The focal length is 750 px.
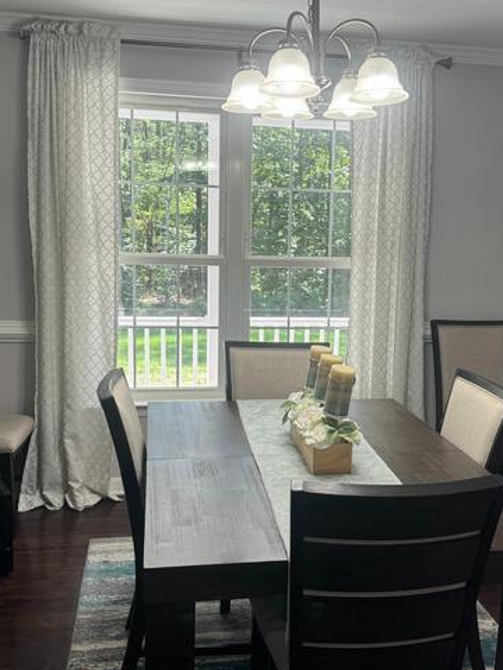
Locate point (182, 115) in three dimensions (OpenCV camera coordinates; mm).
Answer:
(-368, -1179, 4092)

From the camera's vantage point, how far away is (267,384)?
342 cm

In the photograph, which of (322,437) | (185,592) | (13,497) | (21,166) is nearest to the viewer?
(185,592)

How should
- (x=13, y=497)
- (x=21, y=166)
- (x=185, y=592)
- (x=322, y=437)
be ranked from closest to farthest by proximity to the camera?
(x=185, y=592)
(x=322, y=437)
(x=13, y=497)
(x=21, y=166)

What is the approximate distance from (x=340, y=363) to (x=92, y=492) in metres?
2.05

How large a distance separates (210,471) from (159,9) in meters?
2.34

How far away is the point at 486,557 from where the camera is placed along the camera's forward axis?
1676 mm

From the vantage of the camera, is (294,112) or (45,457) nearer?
(294,112)

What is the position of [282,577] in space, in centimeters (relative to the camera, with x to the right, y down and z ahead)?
(7, 56, 172)

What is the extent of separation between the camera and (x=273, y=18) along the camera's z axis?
3693 mm

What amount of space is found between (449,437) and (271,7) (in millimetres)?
2113

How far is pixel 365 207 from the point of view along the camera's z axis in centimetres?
411

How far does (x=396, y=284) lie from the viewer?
417cm

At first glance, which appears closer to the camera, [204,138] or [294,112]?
[294,112]

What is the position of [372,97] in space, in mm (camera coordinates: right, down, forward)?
(364, -713, 2261)

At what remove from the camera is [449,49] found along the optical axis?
410cm

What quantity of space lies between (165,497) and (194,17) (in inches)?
101

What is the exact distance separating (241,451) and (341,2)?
2.10 metres

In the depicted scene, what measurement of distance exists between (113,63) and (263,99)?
174 cm

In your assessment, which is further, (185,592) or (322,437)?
(322,437)

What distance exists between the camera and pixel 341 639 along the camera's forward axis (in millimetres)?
1662

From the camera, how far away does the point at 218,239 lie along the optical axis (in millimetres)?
4192

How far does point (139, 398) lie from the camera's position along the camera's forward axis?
169 inches
